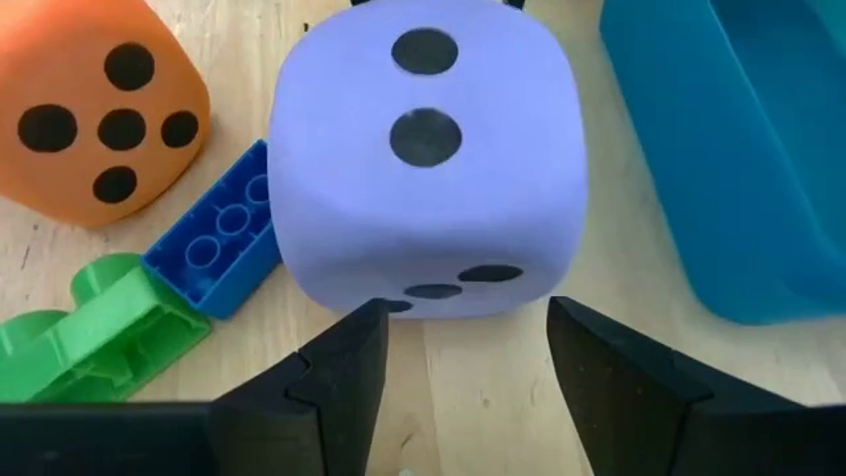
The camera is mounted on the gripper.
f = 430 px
Operator: Estimate how much forward motion is left before the fingertips draw even with the blue brick at (x=213, y=257). I need it in millimeters.
Robot: 50 millimetres.
Operator: Please report the left/right offset of the rounded purple foam die at (x=427, y=169) from the gripper. I need it in millimeters.
Robot: 10 millimetres to the left.
Operator: What's the lateral misalignment of the blue brick at (x=213, y=257) relative to the jaws, in millimeters?
Robot: 90 millimetres to the left.
Operator: For alignment with the rounded purple foam die at (x=427, y=169), how much vertical motion in the tool frame does the gripper need, in millimeters?
Robot: 36 millimetres up.
